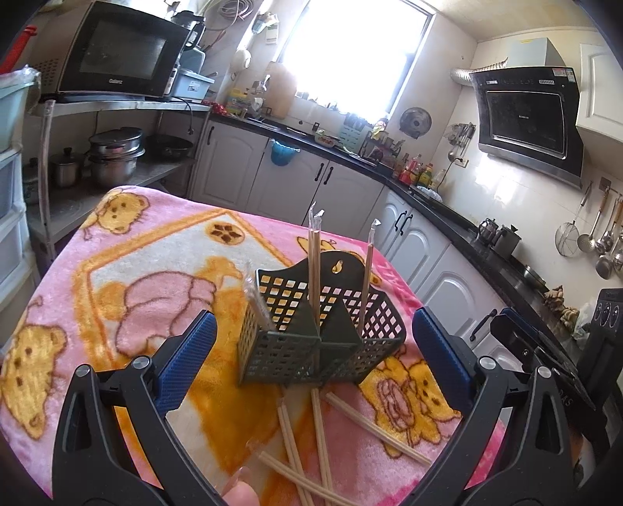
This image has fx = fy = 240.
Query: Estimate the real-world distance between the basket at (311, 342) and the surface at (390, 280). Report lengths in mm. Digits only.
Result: 466
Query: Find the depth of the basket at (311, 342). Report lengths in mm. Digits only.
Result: 216
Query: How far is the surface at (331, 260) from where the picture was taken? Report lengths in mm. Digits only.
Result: 259
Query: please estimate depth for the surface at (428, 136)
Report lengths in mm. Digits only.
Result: 1834
